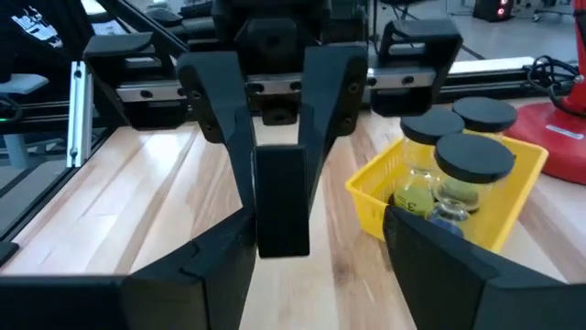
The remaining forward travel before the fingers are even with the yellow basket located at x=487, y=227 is 11 centimetres.
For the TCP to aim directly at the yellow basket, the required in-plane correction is 15 centimetres right and 7 centimetres down.
